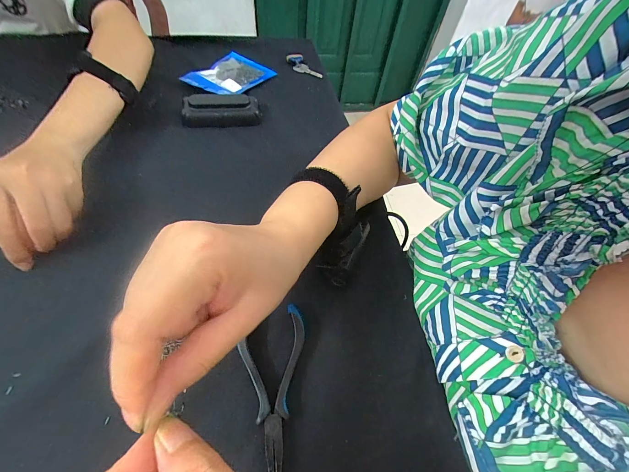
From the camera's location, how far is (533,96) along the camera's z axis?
0.169 metres

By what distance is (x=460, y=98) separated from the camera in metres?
0.231

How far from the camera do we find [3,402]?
199mm

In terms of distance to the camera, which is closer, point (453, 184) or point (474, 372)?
point (474, 372)

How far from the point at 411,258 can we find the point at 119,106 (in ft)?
1.314

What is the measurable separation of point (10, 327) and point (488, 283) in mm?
381

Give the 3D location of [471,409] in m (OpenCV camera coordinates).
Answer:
(0.102, 0.113, 0.179)

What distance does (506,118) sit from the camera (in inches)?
7.25

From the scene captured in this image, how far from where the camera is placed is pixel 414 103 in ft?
0.816

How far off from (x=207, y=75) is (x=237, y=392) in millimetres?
480

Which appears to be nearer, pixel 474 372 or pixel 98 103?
pixel 474 372

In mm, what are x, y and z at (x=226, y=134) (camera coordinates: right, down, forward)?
(-127, -145, 395)

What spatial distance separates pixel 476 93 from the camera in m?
0.220

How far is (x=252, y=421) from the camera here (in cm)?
19.8

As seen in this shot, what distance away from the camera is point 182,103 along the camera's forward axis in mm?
397

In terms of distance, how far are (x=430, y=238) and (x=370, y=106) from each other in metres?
1.955

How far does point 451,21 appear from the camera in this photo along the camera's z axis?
4.078 feet

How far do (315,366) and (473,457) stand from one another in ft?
0.390

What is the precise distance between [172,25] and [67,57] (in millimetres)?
1224

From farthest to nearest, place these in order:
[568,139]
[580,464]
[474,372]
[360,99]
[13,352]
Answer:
[360,99] → [13,352] → [474,372] → [568,139] → [580,464]

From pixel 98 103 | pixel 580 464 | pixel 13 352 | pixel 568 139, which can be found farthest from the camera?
pixel 98 103

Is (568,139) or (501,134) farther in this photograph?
(501,134)

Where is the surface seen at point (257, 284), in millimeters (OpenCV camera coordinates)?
(-31, 26, 148)
